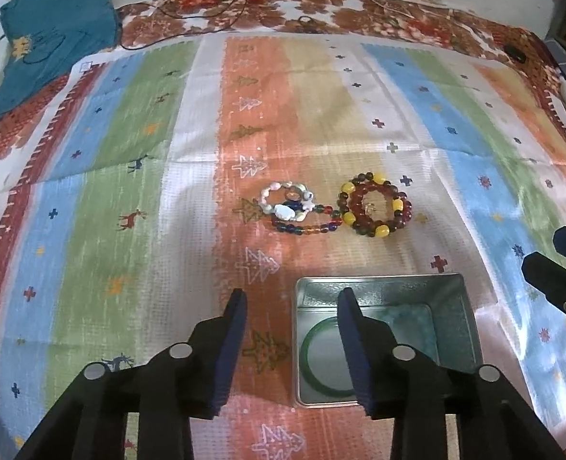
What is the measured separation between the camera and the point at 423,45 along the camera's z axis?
0.619 metres

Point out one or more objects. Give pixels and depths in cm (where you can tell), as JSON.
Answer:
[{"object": "striped cloth", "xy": [143, 197], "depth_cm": 31.6}, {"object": "green bangle", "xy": [325, 384]}, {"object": "teal garment", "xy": [56, 34]}, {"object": "square metal tin", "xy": [469, 322], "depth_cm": 18.9}, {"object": "floral blanket", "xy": [335, 5], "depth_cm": 66.1}]

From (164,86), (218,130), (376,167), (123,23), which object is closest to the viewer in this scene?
(376,167)

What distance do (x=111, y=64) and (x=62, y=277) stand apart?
0.529m

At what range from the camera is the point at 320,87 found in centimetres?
45.0

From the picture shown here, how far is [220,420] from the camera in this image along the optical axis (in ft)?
0.636

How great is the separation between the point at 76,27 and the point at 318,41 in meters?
0.657

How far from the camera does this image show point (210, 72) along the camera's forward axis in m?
0.464

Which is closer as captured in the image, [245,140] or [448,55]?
[245,140]

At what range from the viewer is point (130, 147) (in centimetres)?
36.1

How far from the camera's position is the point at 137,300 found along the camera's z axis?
0.816 feet

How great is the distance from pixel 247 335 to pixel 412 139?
1.120ft

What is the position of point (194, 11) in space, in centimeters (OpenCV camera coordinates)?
(-25.8, -61.7, 64.0)

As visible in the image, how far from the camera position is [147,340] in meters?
0.228

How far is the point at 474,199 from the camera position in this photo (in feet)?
1.096

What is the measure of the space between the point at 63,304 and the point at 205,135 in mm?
278

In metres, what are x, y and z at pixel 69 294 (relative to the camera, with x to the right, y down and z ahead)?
(-0.226, 0.068, 0.247)

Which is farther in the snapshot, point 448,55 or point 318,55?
point 448,55
